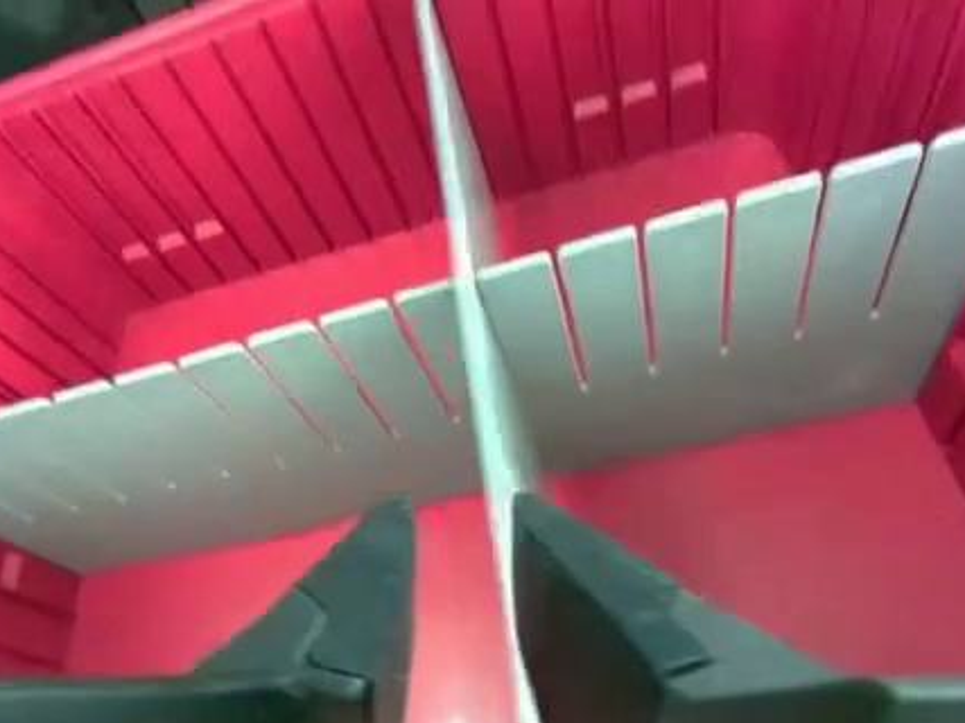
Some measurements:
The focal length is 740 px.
L/R offset to the grey divider @ (760, 360) from the tips, in centimetres? Round it. Don't use digits.
Answer: Sixteen centimetres right.
What is the projected distance from the fingertips to the grey divider @ (760, 360) along the approach direction, in centimetres? Round it. Don't use digits.
Answer: Twenty-three centimetres.
